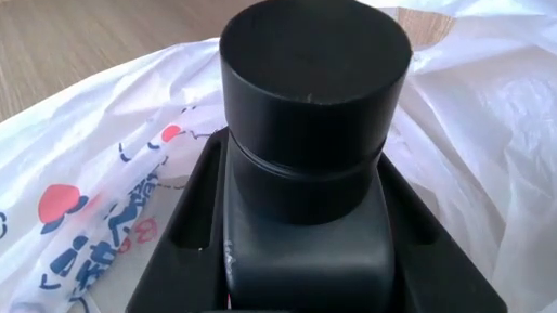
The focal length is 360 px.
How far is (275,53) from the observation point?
65 mm

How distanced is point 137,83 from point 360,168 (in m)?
0.154

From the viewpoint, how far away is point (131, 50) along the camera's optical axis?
365 mm

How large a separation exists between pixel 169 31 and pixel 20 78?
0.159 meters

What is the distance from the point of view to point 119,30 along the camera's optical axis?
1.280 feet

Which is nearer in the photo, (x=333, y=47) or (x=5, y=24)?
(x=333, y=47)

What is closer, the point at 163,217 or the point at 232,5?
the point at 163,217

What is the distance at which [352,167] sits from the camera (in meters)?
0.071

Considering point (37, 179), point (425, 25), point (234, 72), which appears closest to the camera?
point (234, 72)

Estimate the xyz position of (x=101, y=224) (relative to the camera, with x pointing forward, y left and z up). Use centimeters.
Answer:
(21.6, 11.1, -4.3)

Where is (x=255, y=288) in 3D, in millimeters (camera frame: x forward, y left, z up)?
(76, 5, -29)

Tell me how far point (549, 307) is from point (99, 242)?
0.892 ft

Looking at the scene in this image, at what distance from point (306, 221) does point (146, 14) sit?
409 mm

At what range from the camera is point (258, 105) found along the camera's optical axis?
6.2 centimetres

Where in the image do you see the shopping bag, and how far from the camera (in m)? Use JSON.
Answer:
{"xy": [40, 224], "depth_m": 0.195}

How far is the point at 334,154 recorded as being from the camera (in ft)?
0.219

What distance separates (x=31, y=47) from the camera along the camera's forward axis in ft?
1.237

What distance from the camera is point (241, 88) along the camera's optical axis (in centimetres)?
6.3
